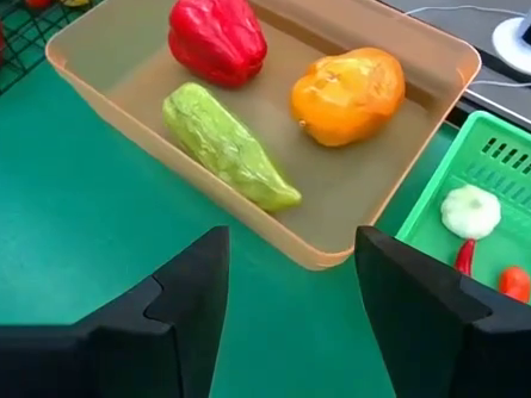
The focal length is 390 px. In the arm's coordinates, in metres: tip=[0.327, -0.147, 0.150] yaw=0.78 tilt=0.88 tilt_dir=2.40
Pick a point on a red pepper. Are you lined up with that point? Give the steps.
Red pepper: pixel (217, 45)
Where the gripper would land, going straight down: (295, 331)
Error right in the image ≈ -0.052 m
Error up in the image ≈ 0.193 m
Image right, in the arm's axes = (cos(yaw), sin(yaw)) = (cos(0.78), sin(0.78)) = (0.711, 0.703)
Image up, in the arm's axes = (-sin(yaw), cos(yaw)) = (-0.703, 0.711)
Move = error right × image right + error up × image up = -0.052 × (0.711, 0.703) + 0.193 × (-0.703, 0.711) = (-0.173, 0.101) m
Target = tip + move = (0.327, -0.147) + (-0.173, 0.101) = (0.154, -0.046) m
Length of the move = √((-0.173)² + 0.101²) = 0.200 m
Lined up (within 0.02 m)? 0.200 ≥ 0.02, so no
